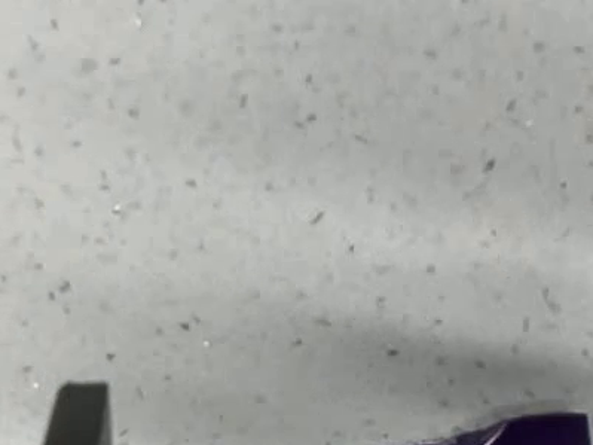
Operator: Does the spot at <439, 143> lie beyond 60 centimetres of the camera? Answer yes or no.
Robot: No
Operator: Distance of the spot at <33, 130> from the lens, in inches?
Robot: Somewhere near 9.8 inches.
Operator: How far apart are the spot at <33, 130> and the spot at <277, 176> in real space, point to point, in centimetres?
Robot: approx 5.7 centimetres
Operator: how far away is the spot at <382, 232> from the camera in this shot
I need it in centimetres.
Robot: Estimated at 25.4 centimetres.
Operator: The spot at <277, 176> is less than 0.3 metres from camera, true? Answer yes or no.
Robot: Yes
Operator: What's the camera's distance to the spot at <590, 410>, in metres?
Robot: It's about 0.268 metres away.
